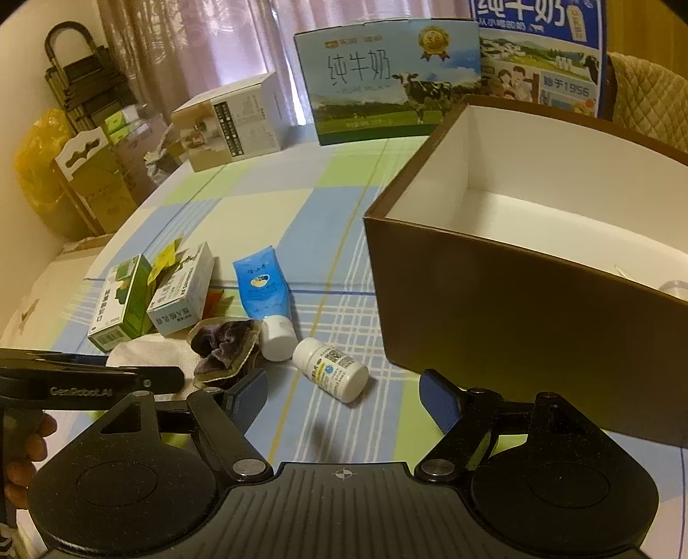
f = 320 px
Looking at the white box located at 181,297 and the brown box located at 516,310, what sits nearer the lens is the brown box.
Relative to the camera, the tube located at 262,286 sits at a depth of 28.6 cm.
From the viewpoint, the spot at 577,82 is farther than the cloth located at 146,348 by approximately 8.7 cm.
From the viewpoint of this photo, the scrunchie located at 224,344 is 20.2 cm away.
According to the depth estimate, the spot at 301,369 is 21.3 cm from the camera.
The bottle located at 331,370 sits 19.7 cm from the camera.
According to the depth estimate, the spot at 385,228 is 13.3 cm from the camera.
